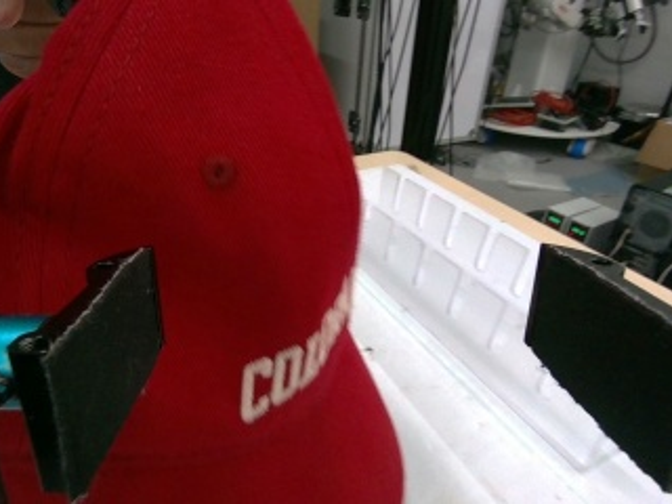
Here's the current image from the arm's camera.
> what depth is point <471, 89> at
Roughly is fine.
250 centimetres
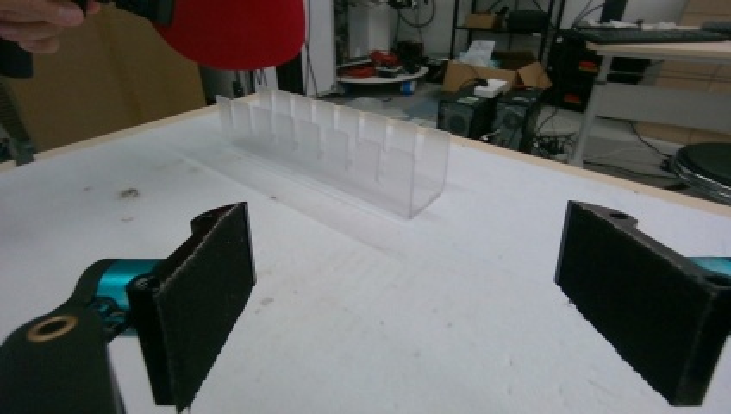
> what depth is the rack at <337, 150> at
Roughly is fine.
37 centimetres
